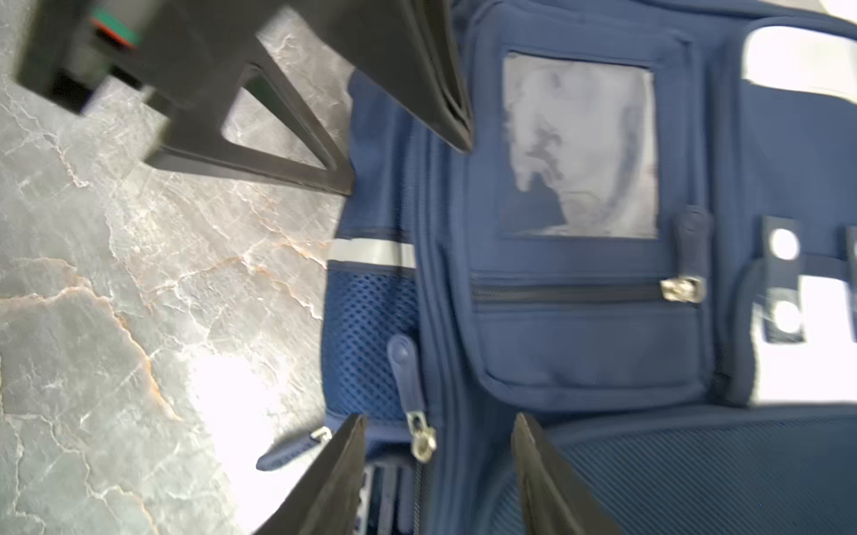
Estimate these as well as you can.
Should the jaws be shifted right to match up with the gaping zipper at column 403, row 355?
No.
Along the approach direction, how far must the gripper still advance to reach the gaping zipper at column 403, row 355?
2.6cm.
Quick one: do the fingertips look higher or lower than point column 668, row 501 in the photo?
Higher.
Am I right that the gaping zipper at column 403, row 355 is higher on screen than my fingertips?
Yes.
